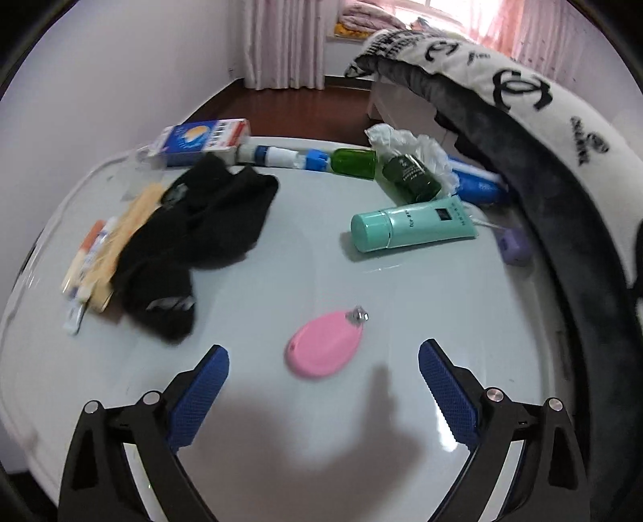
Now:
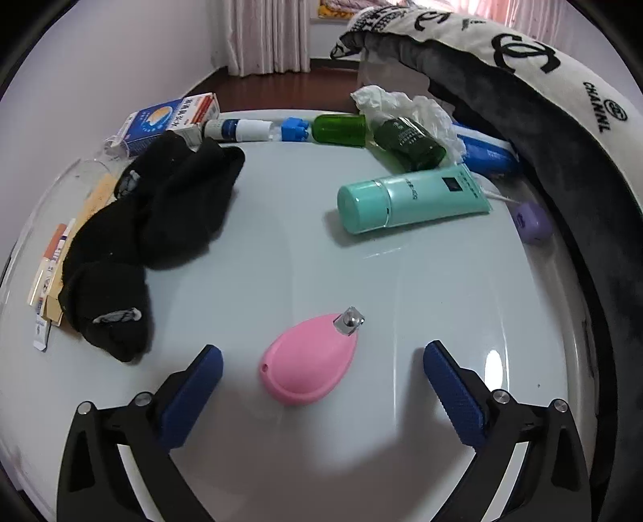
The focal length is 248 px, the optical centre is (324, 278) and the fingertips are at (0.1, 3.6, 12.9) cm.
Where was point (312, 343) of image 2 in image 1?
[329, 331]
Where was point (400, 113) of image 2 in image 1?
[405, 150]
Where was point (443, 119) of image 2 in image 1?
[441, 156]
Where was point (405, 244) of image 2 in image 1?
[404, 261]
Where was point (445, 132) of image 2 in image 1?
[442, 168]
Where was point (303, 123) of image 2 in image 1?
[323, 154]
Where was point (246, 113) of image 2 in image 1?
[274, 140]
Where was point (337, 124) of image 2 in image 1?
[352, 157]
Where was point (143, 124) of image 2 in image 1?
[180, 139]
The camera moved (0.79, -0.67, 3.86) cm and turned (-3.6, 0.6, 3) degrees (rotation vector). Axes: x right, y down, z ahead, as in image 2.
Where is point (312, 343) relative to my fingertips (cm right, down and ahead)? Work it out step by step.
Match in image 1: (329, 331)
Lens distortion: small
With the camera's turn undone = (329, 331) rotated by (3.6, -0.6, -3) degrees = (329, 315)
Disparity in y = 315 − 343 = -28 px
Pixels from centre = 315 − 278 = 37 px
Depth = (focal length × move down − pixels from centre × move ahead) ÷ disparity = (248 × (-0.67) − 37 × 3.86) ÷ (-28) = (-166.16 − 142.82) ÷ (-28) = -308.98 ÷ (-28) = 11.0 cm
Right of the camera = (x − centre x) × depth ÷ focal length = (312 − 324) × 11.0 ÷ 248 = -0.5 cm
Down from the camera = (y − centre y) × depth ÷ focal length = (343 − 278) × 11.0 ÷ 248 = 2.9 cm
From the fingertips = (right, down, depth) − fingertips = (-0.5, 2.9, 11.0) − (0.1, 3.6, 12.9) = (-0.6, -0.7, -1.9) cm
Would the fingertips close on that exact spot? maybe
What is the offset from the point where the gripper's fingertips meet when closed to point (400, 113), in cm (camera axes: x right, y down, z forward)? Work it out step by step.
Match in image 1: (405, 150)
Lens distortion: too large to triangulate
Depth by eye ≈ 16.0 cm
Right of the camera ≈ 6.2 cm
Down from the camera ≈ -13.3 cm
From the fingertips = (right, down, depth) − fingertips = (6.2, -13.3, 16.0) − (0.1, 3.6, 12.9) = (6.1, -16.9, 3.1) cm
Would the fingertips close on that exact spot? no
